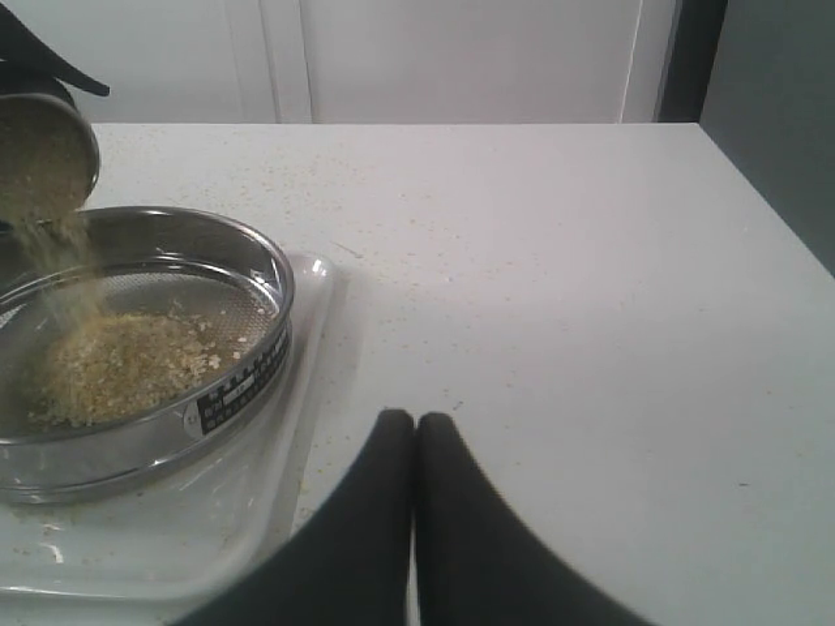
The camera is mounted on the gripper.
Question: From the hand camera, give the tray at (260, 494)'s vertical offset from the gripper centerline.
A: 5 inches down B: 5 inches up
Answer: A

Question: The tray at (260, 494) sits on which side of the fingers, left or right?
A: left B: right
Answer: A

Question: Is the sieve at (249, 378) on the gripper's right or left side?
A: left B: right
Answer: A

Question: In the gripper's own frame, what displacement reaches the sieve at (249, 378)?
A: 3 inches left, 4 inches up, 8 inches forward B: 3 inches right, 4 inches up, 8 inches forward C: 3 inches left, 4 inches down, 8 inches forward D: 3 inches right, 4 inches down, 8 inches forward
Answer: C

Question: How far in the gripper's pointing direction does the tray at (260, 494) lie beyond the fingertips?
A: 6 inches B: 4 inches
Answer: A

